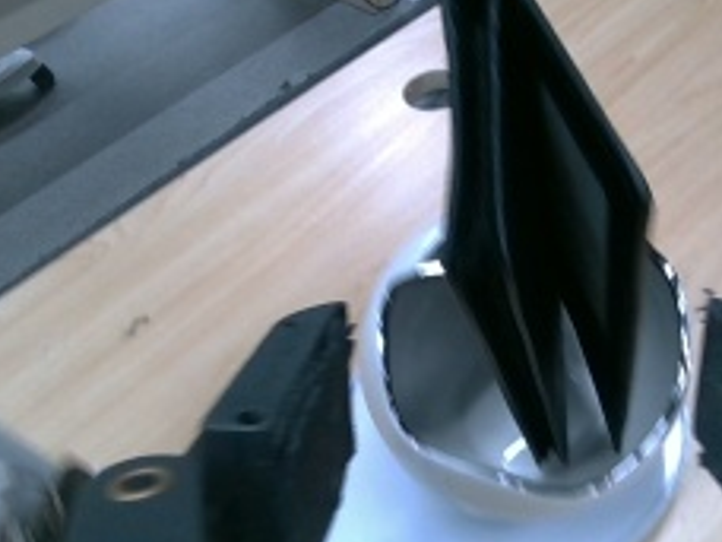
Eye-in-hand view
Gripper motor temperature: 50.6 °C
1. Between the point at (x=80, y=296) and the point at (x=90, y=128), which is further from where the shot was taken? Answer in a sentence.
Checking the point at (x=90, y=128) against the point at (x=80, y=296), the farther from the camera turns out to be the point at (x=90, y=128).
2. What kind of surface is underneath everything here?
A light wood-grain surface
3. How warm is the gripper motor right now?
50.6 °C
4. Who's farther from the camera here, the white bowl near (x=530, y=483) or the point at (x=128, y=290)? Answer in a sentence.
Between the white bowl near (x=530, y=483) and the point at (x=128, y=290), the more distant from the lens is the point at (x=128, y=290).
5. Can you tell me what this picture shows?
A flat black object with thin panels stands in a round white container with a shiny interior, between dark gripper fingers above a light wooden surface.
